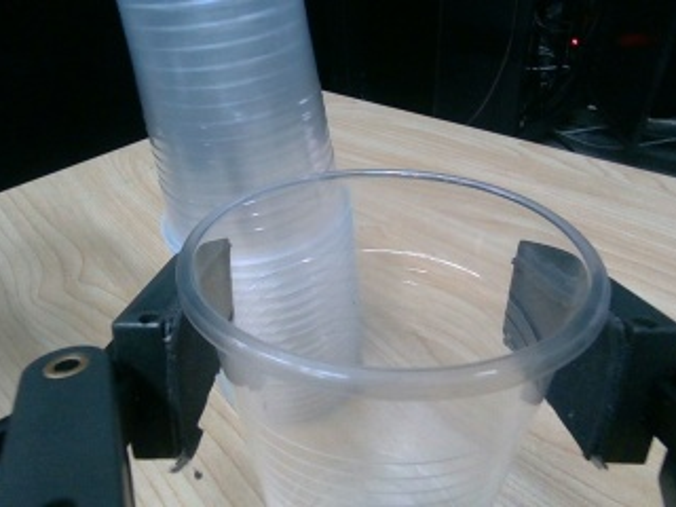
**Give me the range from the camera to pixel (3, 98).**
71.5 cm.

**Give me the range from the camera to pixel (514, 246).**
8.6 cm.

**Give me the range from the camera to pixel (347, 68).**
145.1 cm.

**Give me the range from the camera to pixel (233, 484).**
18.0 cm.

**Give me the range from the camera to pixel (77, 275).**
30.0 cm.

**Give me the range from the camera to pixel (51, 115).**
77.1 cm.

